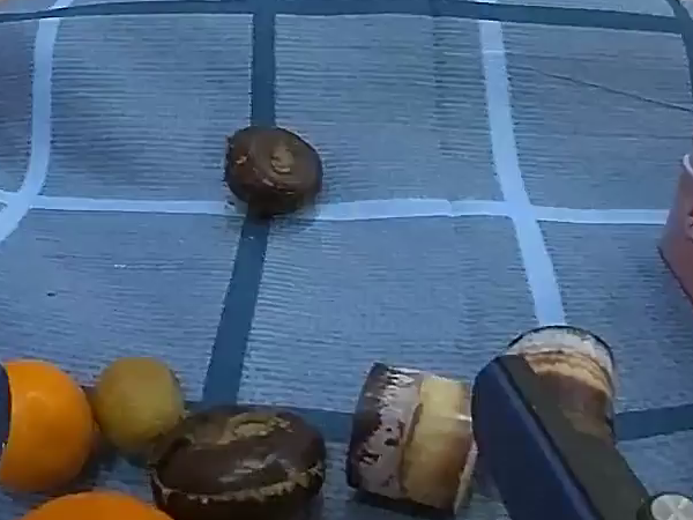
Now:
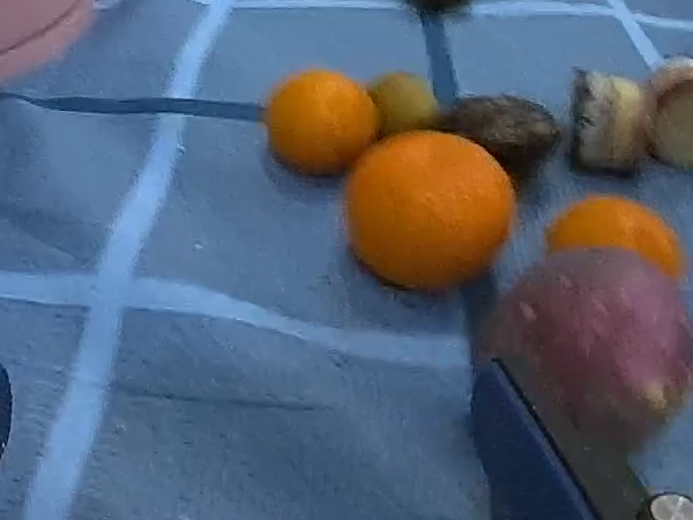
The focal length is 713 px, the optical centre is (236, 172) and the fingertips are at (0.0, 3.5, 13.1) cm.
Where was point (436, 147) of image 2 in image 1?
out of view
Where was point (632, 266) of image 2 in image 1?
out of view
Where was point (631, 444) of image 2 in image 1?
out of view
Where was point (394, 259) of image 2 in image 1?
out of view
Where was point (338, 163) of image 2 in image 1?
[33, 488]
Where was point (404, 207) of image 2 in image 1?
out of view
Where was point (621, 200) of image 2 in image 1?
out of view
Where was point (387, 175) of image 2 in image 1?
out of view
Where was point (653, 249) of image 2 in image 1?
out of view
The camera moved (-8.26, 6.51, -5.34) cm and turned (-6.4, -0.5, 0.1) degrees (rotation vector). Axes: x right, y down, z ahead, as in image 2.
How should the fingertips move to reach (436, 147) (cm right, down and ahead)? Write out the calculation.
Match in image 1: out of view, so can't triangulate
Estimated depth ~ 19.0 cm
Right of the camera ~ 5.5 cm
Down from the camera ~ -0.7 cm
Offset = (right, down, depth) - fingertips = (5.5, -0.7, 19.0) - (0.0, 3.5, 13.1) = (5.5, -4.2, 5.9) cm
Between the fingers? no
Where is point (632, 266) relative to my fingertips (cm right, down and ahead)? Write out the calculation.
Match in image 1: out of view, so can't triangulate
Estimated depth ~ 13.2 cm
Right of the camera ~ 8.3 cm
Down from the camera ~ 2.0 cm
Offset = (right, down, depth) - fingertips = (8.3, 2.0, 13.2) - (0.0, 3.5, 13.1) = (8.3, -1.5, 0.1) cm
Between the fingers? no
